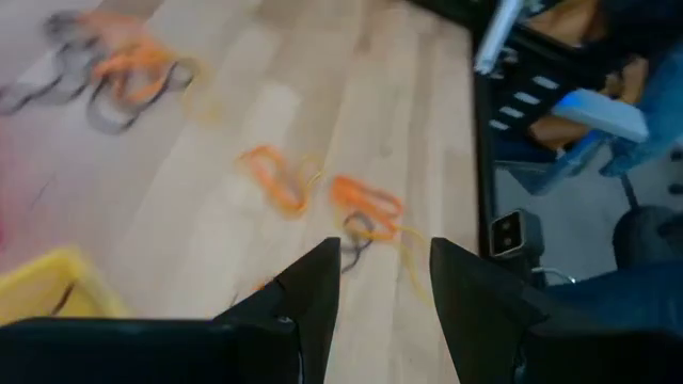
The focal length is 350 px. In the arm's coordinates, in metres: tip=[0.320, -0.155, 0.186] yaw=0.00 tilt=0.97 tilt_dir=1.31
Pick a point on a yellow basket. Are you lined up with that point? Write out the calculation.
Yellow basket: pixel (53, 287)
Going straight down, the gripper lands at: (268, 349)
Gap right in the image ≈ -0.140 m
Gap up in the image ≈ 0.022 m
Image right, in the arm's axes = (cos(yaw), sin(yaw)) = (cos(0.00), sin(0.00)) = (1.000, 0.000)
Image up, in the arm's axes = (-sin(yaw), cos(yaw)) = (0.000, 1.000)
Move = gap right × image right + gap up × image up = -0.140 × (1.000, 0.000) + 0.022 × (0.000, 1.000) = (-0.140, 0.022) m
Target = tip + move = (0.320, -0.155) + (-0.140, 0.022) = (0.180, -0.133) m
Length of the move = √((-0.140)² + 0.022²) = 0.142 m
Lined up (within 0.02 m)? 0.142 ≥ 0.02, so no
